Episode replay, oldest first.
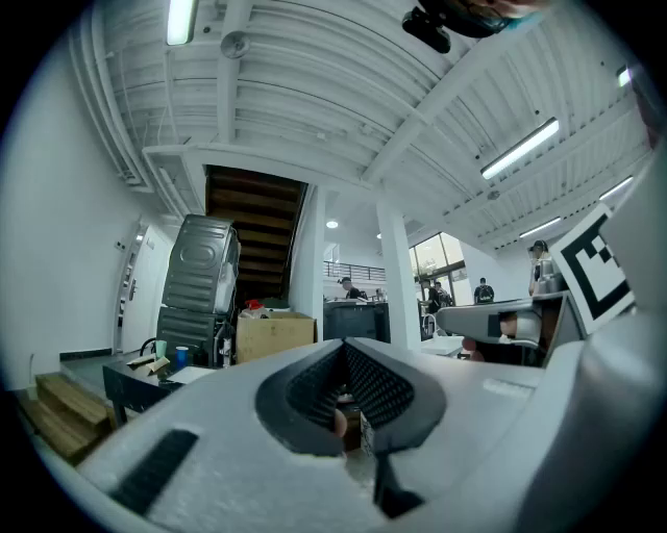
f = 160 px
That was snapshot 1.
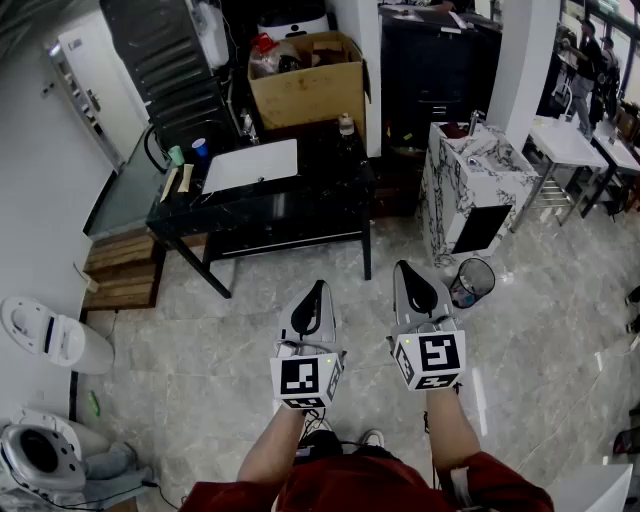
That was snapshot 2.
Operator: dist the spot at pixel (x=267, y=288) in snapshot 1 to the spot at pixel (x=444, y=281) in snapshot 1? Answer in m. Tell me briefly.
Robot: Somewhere around 6.32 m.
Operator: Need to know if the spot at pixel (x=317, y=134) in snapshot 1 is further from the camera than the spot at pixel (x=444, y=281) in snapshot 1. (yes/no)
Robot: No.
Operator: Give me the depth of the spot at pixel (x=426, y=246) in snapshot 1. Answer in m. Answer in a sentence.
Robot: The camera is 6.42 m from the spot at pixel (x=426, y=246) in snapshot 1.
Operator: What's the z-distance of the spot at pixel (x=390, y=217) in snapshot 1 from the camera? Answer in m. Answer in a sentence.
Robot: It's roughly 1.77 m from the lens.
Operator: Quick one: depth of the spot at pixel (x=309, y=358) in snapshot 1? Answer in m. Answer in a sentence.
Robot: Its depth is about 0.08 m.
